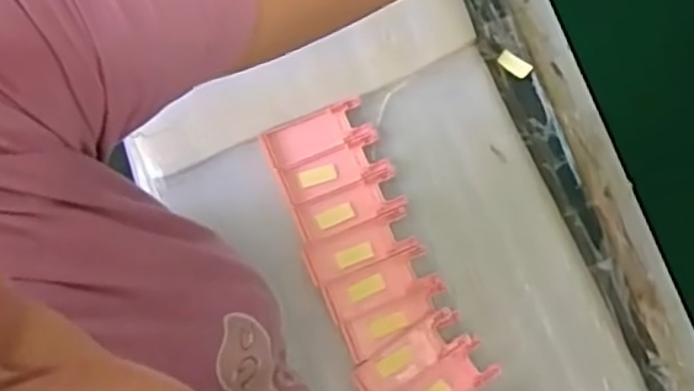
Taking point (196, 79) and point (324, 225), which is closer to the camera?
point (196, 79)

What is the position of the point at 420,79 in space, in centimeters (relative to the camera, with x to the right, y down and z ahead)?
(7.3, -11.4, 71.6)

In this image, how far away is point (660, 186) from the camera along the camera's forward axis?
72.8 centimetres

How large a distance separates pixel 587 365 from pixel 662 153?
235 millimetres

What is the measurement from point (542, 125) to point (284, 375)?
0.403 m

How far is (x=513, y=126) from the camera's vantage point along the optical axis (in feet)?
2.319

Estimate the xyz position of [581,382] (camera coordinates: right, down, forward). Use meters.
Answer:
(0.208, 0.166, 0.642)

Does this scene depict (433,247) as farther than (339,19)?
Yes

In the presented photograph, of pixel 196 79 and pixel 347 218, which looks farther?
pixel 347 218

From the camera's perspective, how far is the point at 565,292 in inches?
26.23

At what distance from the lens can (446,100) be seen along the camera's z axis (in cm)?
71.1

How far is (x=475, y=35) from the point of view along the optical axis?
73.3 centimetres

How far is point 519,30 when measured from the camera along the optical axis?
28.98 inches

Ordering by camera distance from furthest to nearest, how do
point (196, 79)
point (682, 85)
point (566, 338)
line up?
1. point (682, 85)
2. point (566, 338)
3. point (196, 79)

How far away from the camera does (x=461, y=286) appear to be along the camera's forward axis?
67.3cm

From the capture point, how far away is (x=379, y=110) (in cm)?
70.7

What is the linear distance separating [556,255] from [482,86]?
7.07 inches

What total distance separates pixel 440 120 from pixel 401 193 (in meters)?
0.083

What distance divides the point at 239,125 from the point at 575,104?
32.7cm

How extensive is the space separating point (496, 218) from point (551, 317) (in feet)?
0.337

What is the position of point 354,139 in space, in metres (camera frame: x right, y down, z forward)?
(0.007, -0.053, 0.700)

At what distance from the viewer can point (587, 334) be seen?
0.656 m

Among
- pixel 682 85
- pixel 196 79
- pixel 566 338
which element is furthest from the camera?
pixel 682 85
